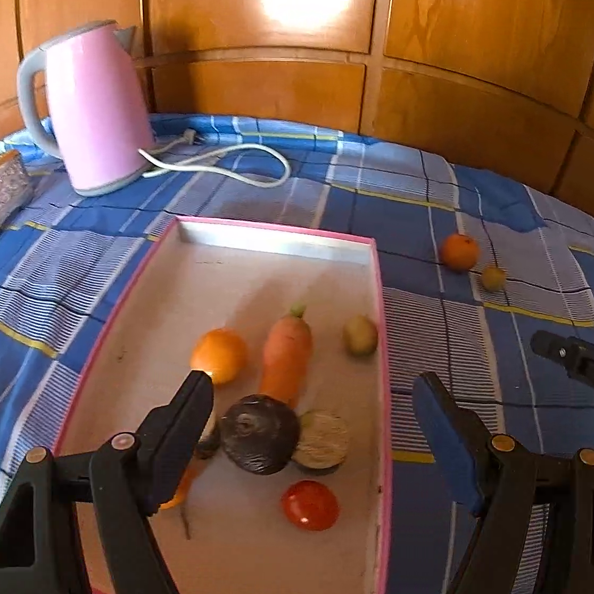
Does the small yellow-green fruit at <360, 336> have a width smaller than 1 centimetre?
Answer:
No
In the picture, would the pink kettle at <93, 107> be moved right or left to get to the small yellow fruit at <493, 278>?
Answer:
Right
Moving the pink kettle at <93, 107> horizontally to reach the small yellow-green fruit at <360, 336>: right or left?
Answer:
Right
